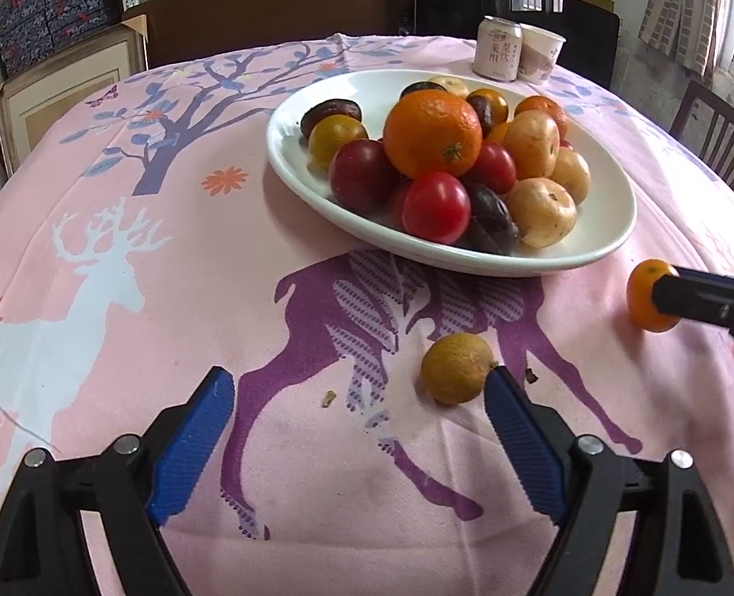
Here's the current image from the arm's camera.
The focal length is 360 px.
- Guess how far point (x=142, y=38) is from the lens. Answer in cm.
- ~70.6 cm
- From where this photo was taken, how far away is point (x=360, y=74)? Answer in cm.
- ~27.5 cm
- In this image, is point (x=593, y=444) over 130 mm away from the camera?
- No
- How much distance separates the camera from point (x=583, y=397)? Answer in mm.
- ~137 mm
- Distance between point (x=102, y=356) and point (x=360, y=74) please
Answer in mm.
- ~292 mm
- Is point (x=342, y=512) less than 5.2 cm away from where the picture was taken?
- No
